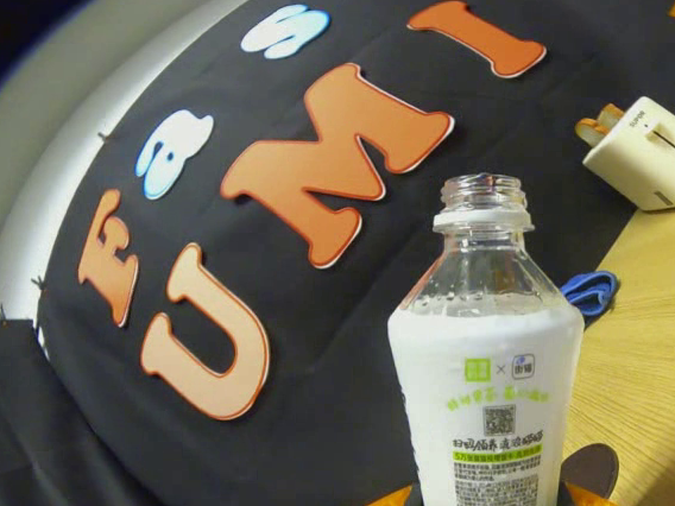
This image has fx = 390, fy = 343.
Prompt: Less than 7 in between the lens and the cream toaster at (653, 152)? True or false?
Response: False

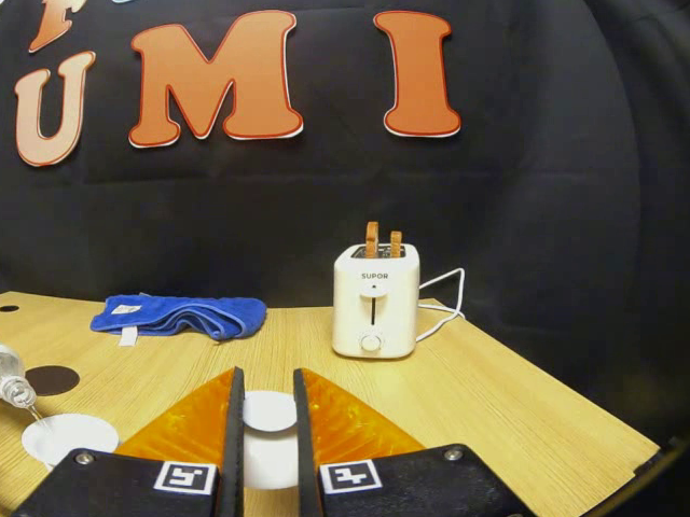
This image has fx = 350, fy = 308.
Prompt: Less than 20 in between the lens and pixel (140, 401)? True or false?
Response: True

